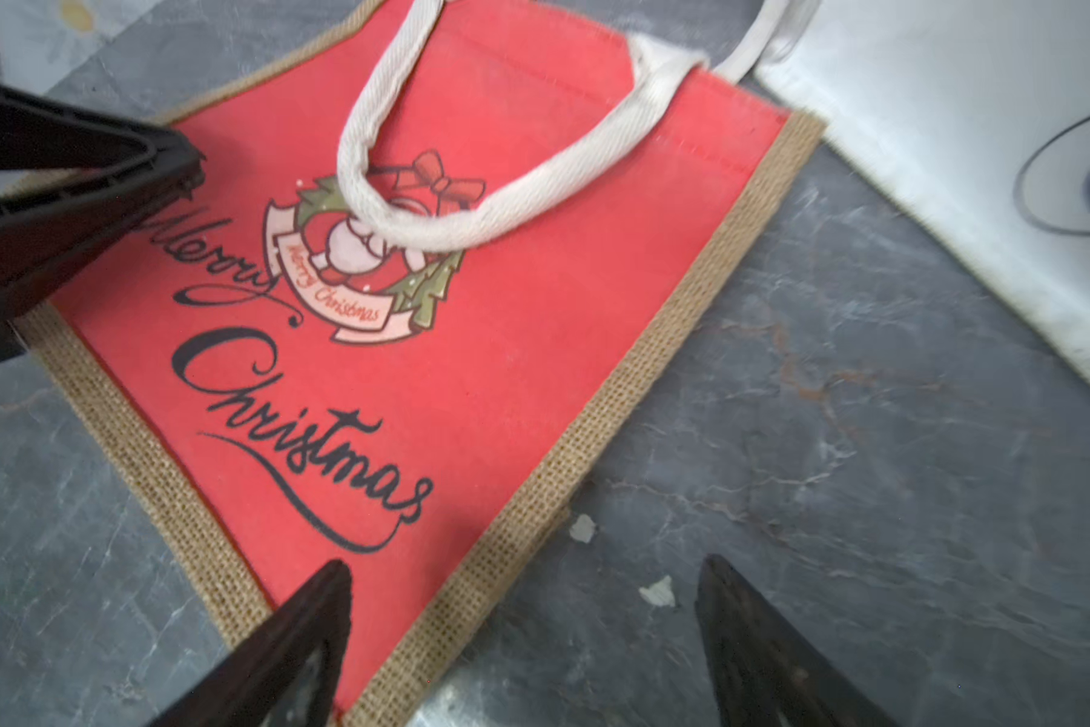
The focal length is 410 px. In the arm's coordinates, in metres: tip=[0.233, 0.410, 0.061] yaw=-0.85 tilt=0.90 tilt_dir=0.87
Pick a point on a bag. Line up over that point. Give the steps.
Bag: pixel (361, 389)
Going straight down, the gripper lands at: (545, 575)
Offset right in the picture ≈ -0.071 m
Offset up in the picture ≈ 0.061 m
Picture right, in the arm's axes = (cos(yaw), sin(yaw)) = (cos(-0.85), sin(-0.85)) = (0.660, -0.751)
Picture up, in the arm's axes = (-sin(yaw), cos(yaw)) = (0.751, 0.660)
Move = offset right × picture right + offset up × picture up = -0.071 × (0.660, -0.751) + 0.061 × (0.751, 0.660) = (-0.001, 0.094) m
New position = tip + move = (0.233, 0.410) + (-0.001, 0.094) = (0.232, 0.504) m
Length of the move = √((-0.001)² + 0.094²) = 0.094 m
Lined up already (within 0.02 m)? 0.094 ≥ 0.02, so no
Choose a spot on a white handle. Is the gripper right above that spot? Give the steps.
White handle: pixel (535, 192)
Going straight down, the gripper lands at: (545, 575)
Offset right in the picture ≈ 0.001 m
Offset up in the picture ≈ 0.131 m
Picture right, in the arm's axes = (cos(yaw), sin(yaw)) = (cos(-0.85), sin(-0.85)) = (0.660, -0.751)
Picture up, in the arm's axes = (-sin(yaw), cos(yaw)) = (0.751, 0.660)
Move = offset right × picture right + offset up × picture up = 0.001 × (0.660, -0.751) + 0.131 × (0.751, 0.660) = (0.099, 0.086) m
New position = tip + move = (0.233, 0.410) + (0.099, 0.086) = (0.332, 0.496) m
Length of the move = √(0.099² + 0.086²) = 0.131 m
Lined up (within 0.02 m)? 0.131 ≥ 0.02, so no
